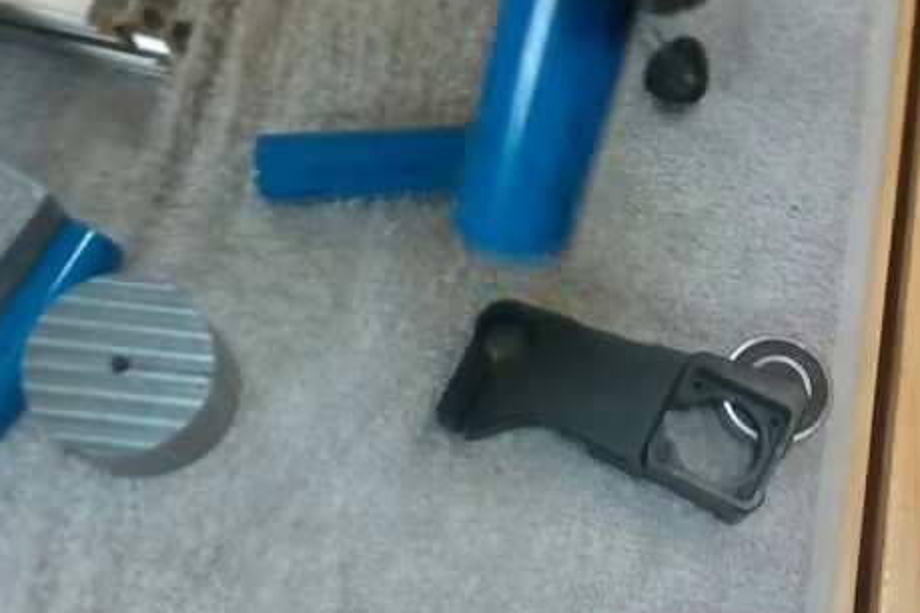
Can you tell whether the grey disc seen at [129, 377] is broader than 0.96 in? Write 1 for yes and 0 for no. 1
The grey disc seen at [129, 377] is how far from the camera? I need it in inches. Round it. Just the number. 12
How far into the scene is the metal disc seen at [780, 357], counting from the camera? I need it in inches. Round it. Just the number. 14
